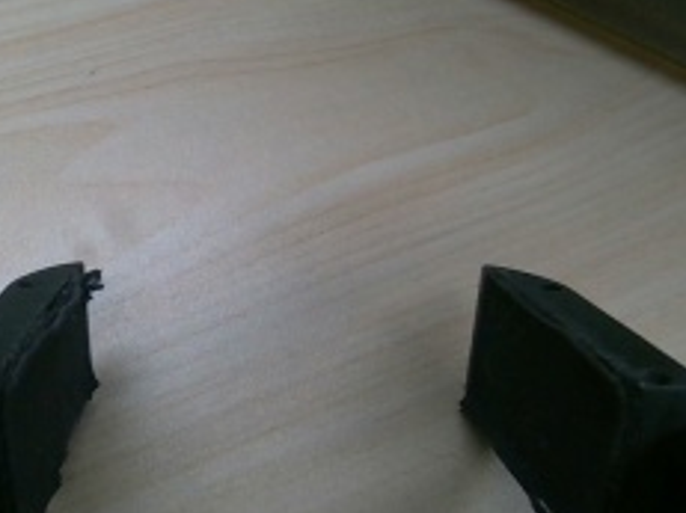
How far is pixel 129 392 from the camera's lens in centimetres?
10.0

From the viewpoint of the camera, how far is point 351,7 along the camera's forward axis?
5.96 inches

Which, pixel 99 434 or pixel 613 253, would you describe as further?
pixel 613 253

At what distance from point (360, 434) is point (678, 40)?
0.122m

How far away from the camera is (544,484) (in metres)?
0.079

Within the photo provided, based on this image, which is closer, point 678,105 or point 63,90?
point 63,90

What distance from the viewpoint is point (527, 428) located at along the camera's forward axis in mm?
82

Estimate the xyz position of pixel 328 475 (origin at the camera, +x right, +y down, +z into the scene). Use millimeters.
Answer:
(-2, 34, 99)

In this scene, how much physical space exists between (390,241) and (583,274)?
0.115ft

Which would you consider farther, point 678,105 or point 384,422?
point 678,105

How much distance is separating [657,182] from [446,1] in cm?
6.1

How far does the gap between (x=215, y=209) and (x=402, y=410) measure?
5.0 centimetres

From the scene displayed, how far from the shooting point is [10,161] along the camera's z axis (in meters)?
0.118

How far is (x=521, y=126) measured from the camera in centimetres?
14.1

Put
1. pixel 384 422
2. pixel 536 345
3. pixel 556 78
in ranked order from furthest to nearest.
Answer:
pixel 556 78, pixel 384 422, pixel 536 345

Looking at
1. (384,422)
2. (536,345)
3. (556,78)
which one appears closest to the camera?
(536,345)

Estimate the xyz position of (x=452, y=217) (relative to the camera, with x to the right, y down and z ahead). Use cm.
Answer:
(2.0, -0.7, 12.8)

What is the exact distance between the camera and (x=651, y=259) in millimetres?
130

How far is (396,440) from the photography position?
103 mm

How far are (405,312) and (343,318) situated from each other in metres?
0.011

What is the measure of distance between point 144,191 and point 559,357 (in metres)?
0.079

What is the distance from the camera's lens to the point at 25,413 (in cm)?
6.3

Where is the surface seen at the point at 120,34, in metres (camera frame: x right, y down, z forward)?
(-0.050, -0.050, 0.139)
